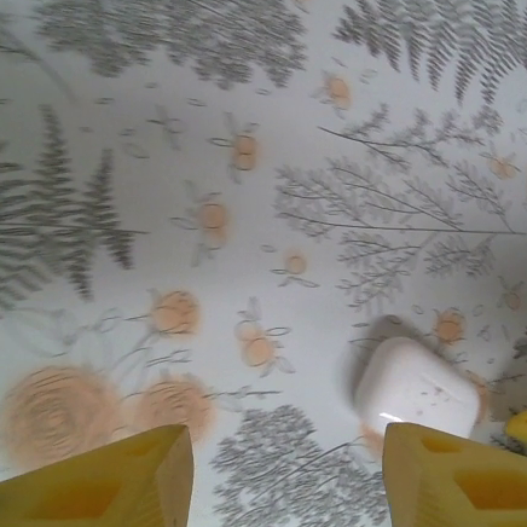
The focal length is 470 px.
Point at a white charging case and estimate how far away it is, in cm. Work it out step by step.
Position in the image: (409, 386)
Opposite edges: (365, 371), (473, 425)
Apparent span = sqrt((473 - 365)^2 + (425 - 371)^2) = 121 px
Real span: about 5.7 cm
Distance from the camera = focal length * real span / apparent span = 470 * 5.7 / 121 = 22.1 cm
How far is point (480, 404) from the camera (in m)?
0.244
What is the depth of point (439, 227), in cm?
24.8
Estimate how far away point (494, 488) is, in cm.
6.9
